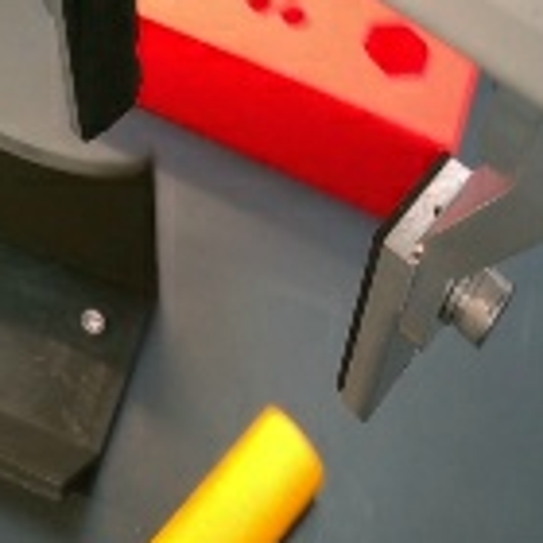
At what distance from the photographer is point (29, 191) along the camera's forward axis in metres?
0.277

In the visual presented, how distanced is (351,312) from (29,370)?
0.161m

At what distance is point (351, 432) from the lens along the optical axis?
0.284 metres

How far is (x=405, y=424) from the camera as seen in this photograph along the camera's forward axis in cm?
29.0

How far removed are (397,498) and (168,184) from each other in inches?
6.95

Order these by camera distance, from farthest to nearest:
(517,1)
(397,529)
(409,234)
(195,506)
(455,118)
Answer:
(455,118) > (397,529) > (195,506) > (409,234) > (517,1)

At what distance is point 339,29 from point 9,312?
20.7 centimetres

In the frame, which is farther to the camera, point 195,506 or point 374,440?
point 374,440

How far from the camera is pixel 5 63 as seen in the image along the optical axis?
37.9cm

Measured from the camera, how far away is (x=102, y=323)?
28.1 centimetres

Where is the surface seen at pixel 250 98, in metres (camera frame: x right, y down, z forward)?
(-0.012, -0.070, 0.338)

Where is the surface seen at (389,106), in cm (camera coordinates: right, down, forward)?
(5.8, -6.1, 31.7)

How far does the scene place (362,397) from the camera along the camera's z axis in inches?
5.16

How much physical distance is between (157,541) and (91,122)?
0.411ft

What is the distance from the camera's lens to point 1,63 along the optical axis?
0.378 meters

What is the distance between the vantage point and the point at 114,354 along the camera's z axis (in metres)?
0.280

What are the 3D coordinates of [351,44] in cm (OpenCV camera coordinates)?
(4.1, -9.0, 33.8)

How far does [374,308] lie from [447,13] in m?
0.055

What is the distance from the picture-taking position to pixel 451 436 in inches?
11.42

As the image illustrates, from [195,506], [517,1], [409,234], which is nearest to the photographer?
[517,1]

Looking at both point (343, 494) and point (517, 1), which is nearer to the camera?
point (517, 1)

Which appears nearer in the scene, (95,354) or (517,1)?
(517,1)

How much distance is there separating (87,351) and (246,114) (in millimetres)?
135
